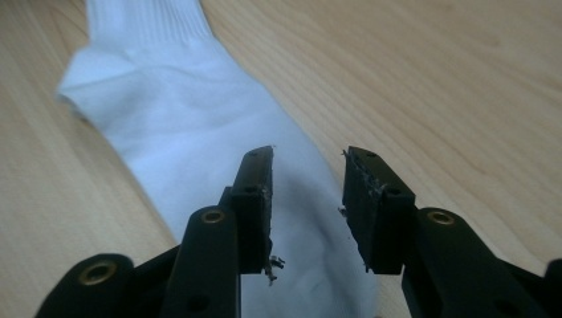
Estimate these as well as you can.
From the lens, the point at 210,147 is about 0.154 meters away.
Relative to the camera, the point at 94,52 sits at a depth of 0.172 meters.
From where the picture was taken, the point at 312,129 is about 0.167 meters away.
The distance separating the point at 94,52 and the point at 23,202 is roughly 0.092 meters.
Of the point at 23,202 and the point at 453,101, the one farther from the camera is the point at 453,101.
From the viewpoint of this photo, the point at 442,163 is 0.164 meters away.
